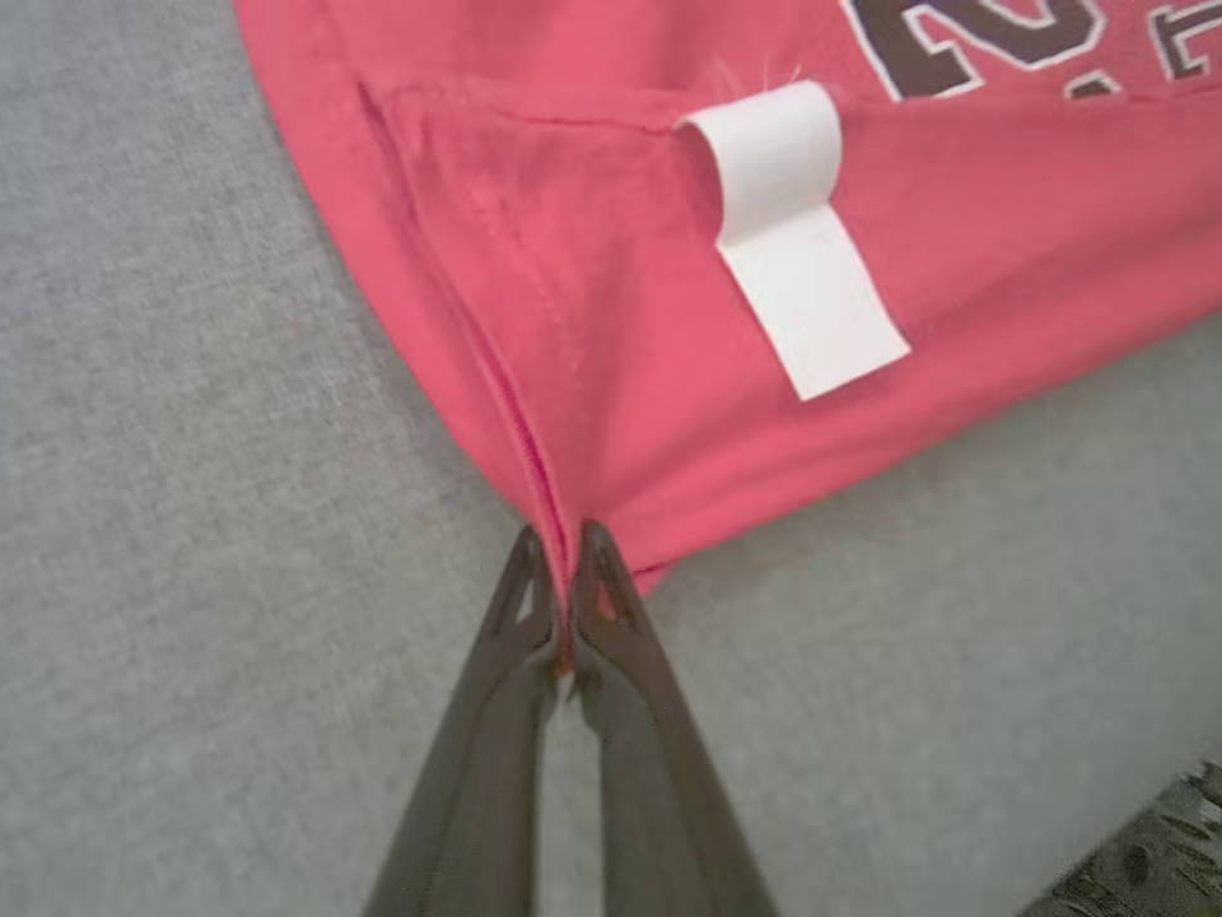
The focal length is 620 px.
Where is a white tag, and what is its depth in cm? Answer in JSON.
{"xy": [801, 254], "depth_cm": 12.0}
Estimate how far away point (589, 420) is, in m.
0.113
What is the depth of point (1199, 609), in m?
0.171
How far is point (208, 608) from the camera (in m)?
0.108
